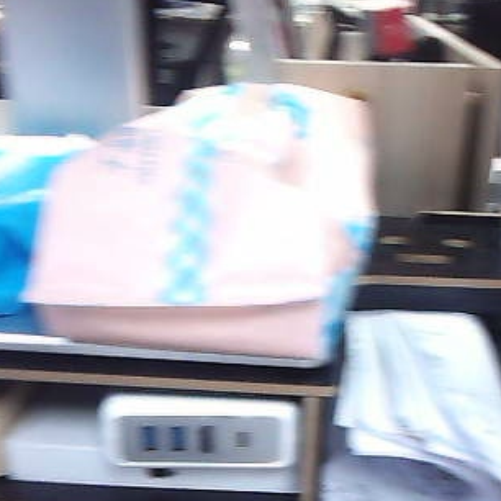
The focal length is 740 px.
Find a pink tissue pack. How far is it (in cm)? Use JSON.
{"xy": [213, 226], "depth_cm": 27.1}
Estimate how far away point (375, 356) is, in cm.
32.7
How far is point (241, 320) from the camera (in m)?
0.268
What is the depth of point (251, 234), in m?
0.270
